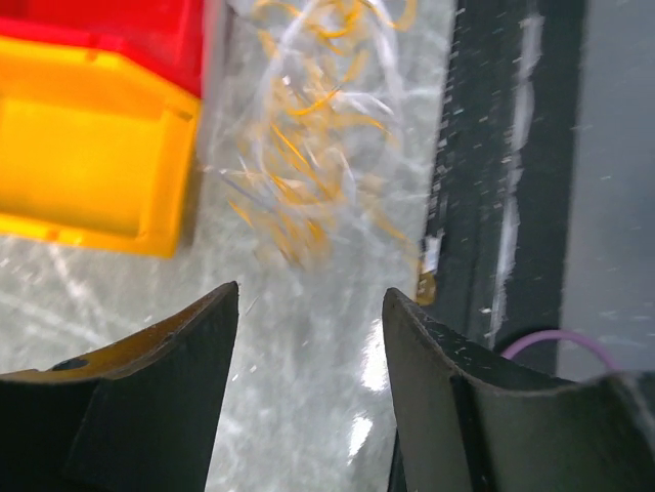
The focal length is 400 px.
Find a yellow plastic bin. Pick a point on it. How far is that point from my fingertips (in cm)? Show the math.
Where the fingertips would meet: pixel (310, 296), depth ≈ 14.9 cm
Yellow plastic bin: pixel (98, 132), depth ≈ 31.9 cm
Forward = object depth - fingertip depth = 31.9 - 14.9 = 17.0 cm
Right of the fingertips ≈ -17.7 cm
Down from the fingertips ≈ -11.1 cm
Straight-line distance = √(forward² + right² + down²) = √(17.0² + (-17.7)² + (-11.1)²) = 26.9 cm
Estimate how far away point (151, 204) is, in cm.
27.5
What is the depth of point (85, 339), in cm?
30.5
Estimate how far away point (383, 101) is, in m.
0.34
